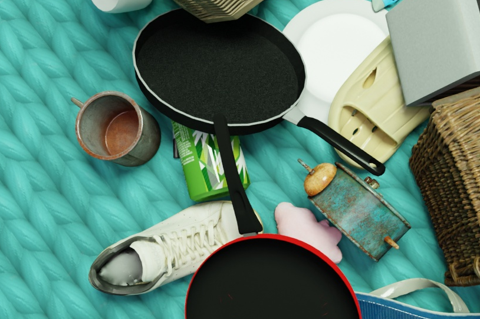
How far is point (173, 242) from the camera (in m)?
0.656
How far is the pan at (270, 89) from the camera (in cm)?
68.0
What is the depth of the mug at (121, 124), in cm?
73.8
